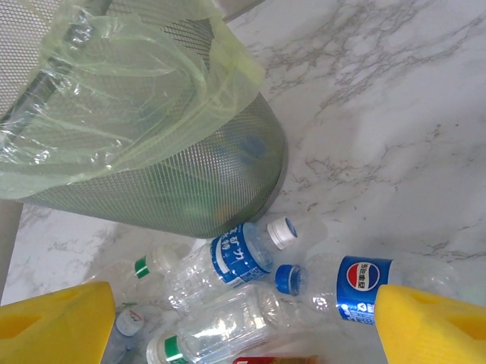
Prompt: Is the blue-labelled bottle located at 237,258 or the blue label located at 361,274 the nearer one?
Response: The blue label.

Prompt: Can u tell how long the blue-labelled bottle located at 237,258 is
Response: 17.0 centimetres.

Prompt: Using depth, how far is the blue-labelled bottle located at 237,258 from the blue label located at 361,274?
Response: 12.1 centimetres.

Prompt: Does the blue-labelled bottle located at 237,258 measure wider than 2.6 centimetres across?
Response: Yes.

